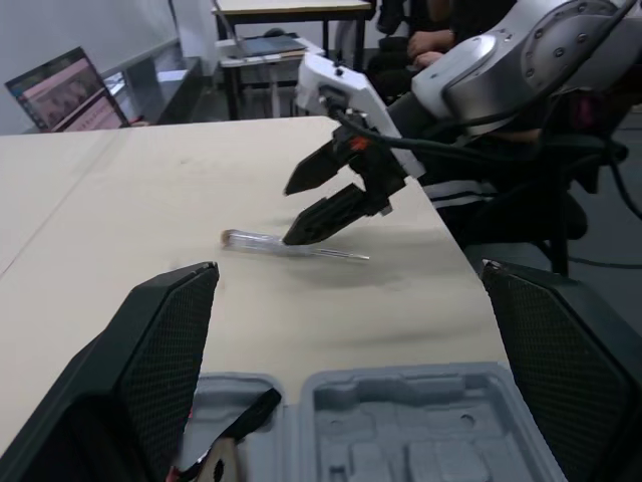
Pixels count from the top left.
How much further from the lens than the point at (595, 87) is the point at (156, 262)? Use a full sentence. Along the viewing axis, the point at (156, 262) lies beyond the point at (595, 87) by 3.7 inches.
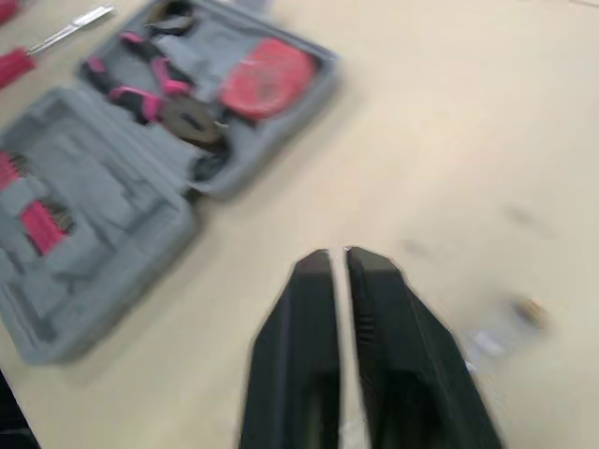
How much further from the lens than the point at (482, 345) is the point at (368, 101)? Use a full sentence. Along the viewing axis, the point at (368, 101) lies beyond the point at (482, 345) by 2.9 inches.
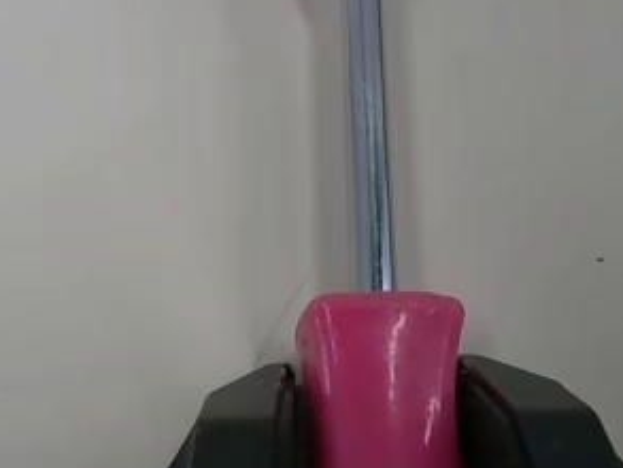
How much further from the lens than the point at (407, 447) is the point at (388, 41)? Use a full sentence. Along the viewing axis, the point at (388, 41) lies beyond the point at (407, 447) by 1.9 inches.
